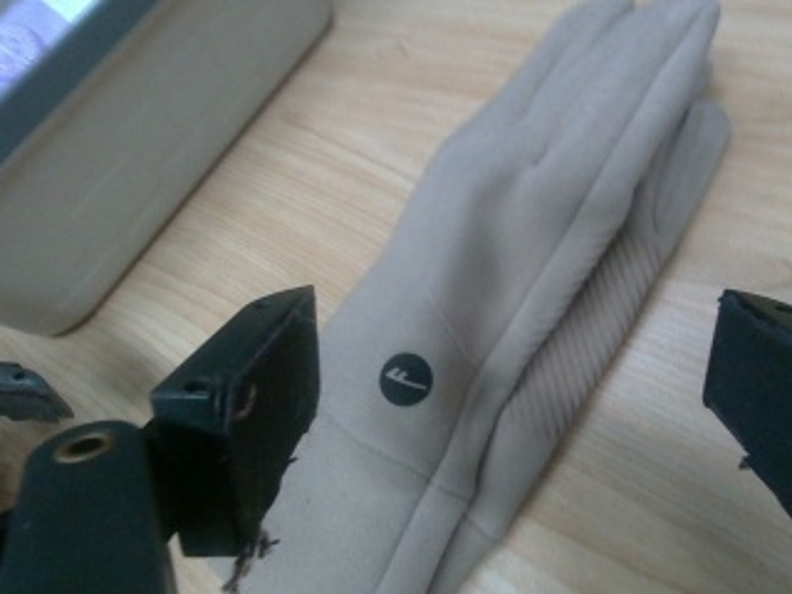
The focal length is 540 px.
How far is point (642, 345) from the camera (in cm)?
17.0
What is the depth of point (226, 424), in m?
0.065
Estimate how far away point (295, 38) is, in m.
0.301
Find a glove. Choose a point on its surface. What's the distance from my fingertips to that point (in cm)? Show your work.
Where the fingertips would meet: pixel (502, 327), depth ≈ 11.2 cm
Glove: pixel (530, 285), depth ≈ 17.2 cm
Ahead = object depth - fingertip depth = 17.2 - 11.2 = 6.0 cm
Right of the fingertips ≈ 1.4 cm
Down from the fingertips ≈ -1.0 cm
Straight-line distance = √(ahead² + right² + down²) = √(6.0² + 1.4² + (-1.0)²) = 6.2 cm
